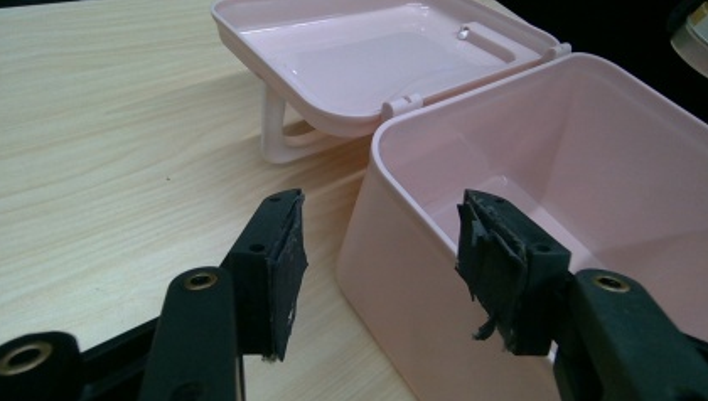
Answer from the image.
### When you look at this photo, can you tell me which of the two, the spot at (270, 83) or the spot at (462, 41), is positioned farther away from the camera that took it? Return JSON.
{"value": "spot at (462, 41)"}

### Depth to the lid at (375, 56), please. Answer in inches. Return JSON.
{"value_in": 10.8}

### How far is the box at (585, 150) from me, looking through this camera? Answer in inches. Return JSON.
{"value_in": 11.2}

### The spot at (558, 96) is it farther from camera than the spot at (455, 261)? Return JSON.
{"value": true}

